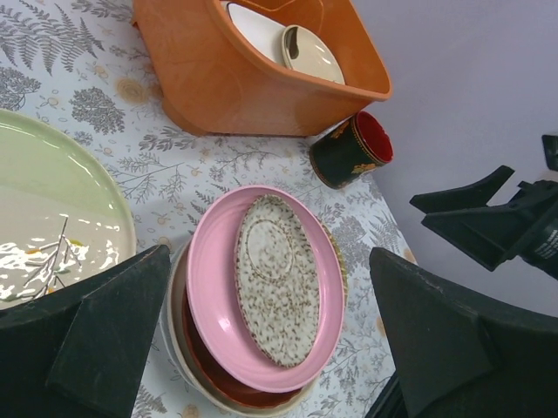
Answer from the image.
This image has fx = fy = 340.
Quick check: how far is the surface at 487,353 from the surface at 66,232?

11.7 inches

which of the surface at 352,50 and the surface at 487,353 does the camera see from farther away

the surface at 352,50

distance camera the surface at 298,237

15.4 inches

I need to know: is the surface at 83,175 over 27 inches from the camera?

no

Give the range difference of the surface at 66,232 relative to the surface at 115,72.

-5.8 inches

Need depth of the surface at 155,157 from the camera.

16.3 inches

